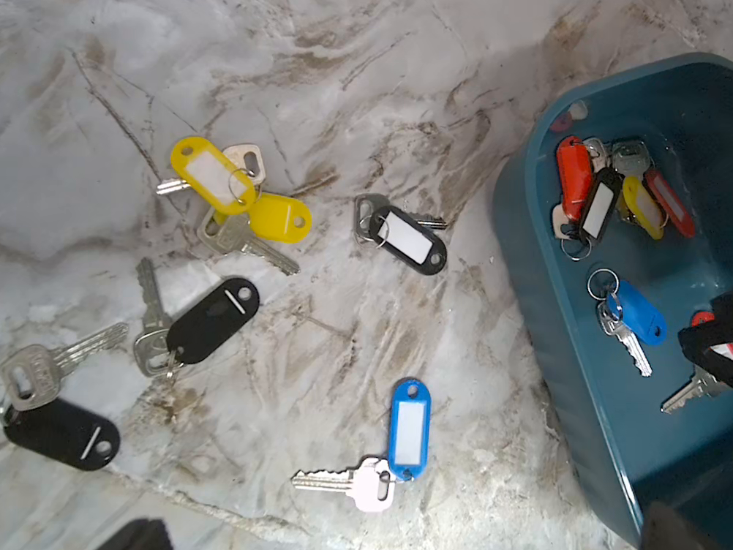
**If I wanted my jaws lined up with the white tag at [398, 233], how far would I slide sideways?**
Left: 5 mm.

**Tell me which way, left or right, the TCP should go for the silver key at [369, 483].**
Left.

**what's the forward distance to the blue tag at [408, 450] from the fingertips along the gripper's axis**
128 mm.

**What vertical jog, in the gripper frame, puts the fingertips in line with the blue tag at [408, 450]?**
Down: 112 mm.

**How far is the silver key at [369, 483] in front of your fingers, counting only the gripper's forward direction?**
118 mm.

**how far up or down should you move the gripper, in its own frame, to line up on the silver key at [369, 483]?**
Down: 123 mm.

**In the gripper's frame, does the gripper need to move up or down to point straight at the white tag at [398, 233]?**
Down.

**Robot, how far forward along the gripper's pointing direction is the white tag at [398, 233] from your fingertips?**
185 mm.

